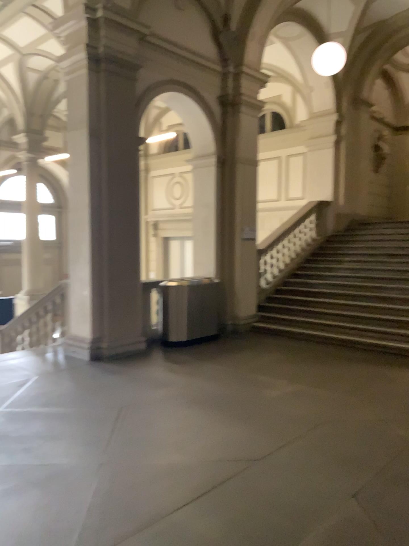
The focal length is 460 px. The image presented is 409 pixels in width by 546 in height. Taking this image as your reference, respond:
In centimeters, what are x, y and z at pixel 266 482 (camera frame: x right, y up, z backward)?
(42, -143, -304)

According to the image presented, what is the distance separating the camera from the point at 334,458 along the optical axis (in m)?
3.36

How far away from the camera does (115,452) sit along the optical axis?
3.44 meters

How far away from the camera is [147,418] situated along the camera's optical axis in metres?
4.11

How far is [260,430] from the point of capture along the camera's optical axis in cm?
385

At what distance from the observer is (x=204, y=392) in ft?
15.8

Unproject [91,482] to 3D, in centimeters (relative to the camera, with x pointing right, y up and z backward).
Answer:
(-74, -142, -302)

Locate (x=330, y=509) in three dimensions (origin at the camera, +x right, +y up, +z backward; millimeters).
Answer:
(755, -1446, -2727)

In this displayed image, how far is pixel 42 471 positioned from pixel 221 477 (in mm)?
1235

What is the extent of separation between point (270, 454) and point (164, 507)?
1.01 m

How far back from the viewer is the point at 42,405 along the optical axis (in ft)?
14.5

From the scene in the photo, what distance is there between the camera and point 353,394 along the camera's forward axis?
4.72m

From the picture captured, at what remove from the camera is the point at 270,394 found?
187 inches

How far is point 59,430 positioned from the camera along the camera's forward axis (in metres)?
3.83
